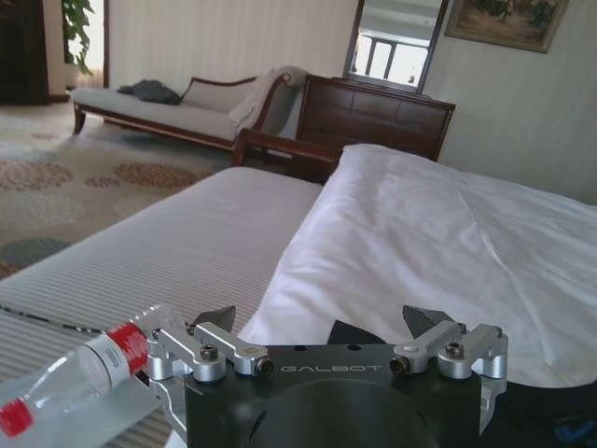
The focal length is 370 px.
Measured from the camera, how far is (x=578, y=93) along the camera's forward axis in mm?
2885

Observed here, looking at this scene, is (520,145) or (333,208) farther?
(520,145)

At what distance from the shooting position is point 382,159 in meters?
1.293

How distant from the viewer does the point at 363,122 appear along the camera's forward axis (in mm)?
2865

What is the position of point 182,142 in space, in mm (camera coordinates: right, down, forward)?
(-1143, -837, 3580)

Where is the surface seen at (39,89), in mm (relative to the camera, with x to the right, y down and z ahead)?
(-2663, -1424, 3742)

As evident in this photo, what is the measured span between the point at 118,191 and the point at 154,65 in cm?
187.0

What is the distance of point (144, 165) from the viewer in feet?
8.995

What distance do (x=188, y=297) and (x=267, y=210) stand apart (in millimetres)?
514

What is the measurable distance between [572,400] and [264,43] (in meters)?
3.495

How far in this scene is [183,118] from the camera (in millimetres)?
2887

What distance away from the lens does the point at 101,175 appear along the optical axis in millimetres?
2380

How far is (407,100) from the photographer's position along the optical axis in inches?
108.36

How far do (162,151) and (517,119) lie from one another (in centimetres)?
300.2

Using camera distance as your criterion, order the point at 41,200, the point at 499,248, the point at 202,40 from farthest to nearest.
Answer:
the point at 202,40 → the point at 41,200 → the point at 499,248

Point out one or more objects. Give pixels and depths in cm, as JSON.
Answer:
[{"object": "red label", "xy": [130, 346], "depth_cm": 43.3}]

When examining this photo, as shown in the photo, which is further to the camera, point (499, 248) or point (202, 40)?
point (202, 40)

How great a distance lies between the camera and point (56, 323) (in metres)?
0.533
